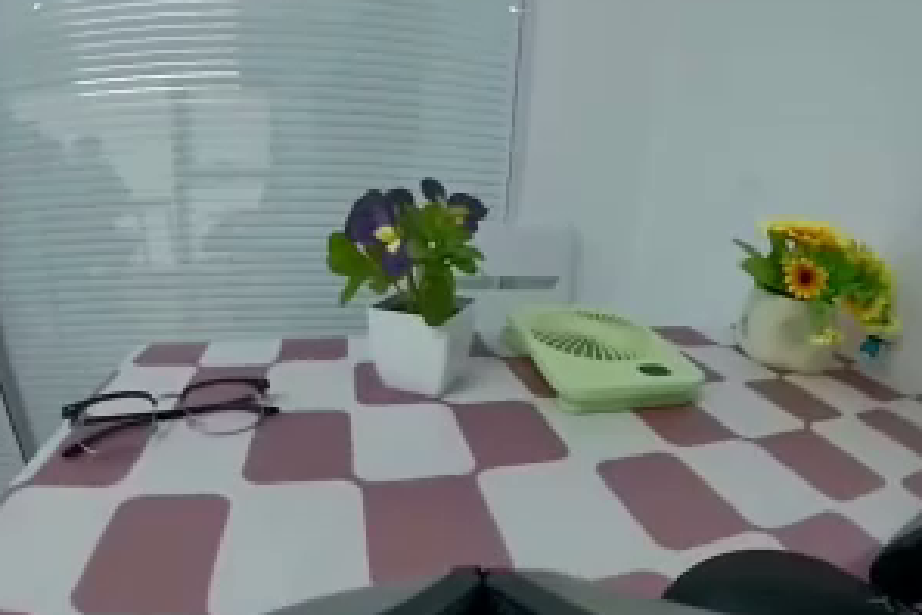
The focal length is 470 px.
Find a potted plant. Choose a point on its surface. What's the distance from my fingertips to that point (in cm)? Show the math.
Where the fingertips would meet: at (515, 562), depth ≈ 11.0 cm
Potted plant: at (402, 250), depth ≈ 29.9 cm
Ahead = object depth - fingertip depth = 29.9 - 11.0 = 18.9 cm
Right of the fingertips ≈ -6.1 cm
Down from the fingertips ≈ -11.6 cm
Total distance = √(ahead² + right² + down²) = √(18.9² + (-6.1)² + (-11.6)²) = 23.0 cm
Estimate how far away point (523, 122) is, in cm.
81.3
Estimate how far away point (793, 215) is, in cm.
55.5
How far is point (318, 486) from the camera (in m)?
0.238
